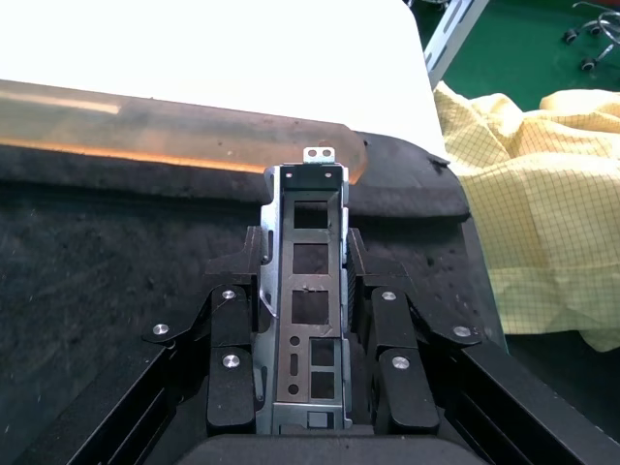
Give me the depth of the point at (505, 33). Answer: 91.0 in.
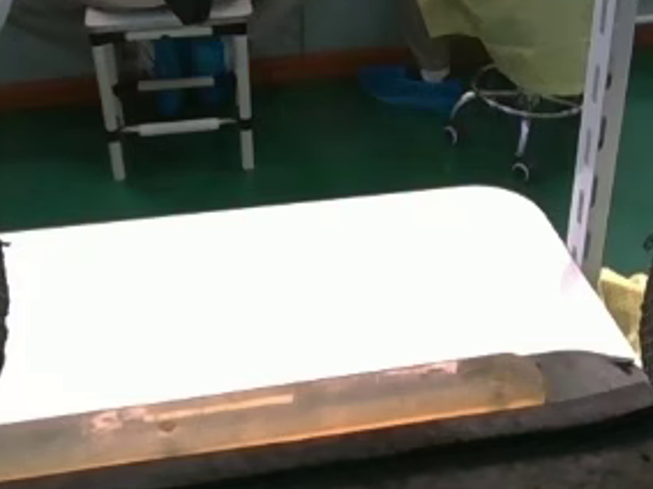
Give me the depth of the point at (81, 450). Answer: 22.5 in.
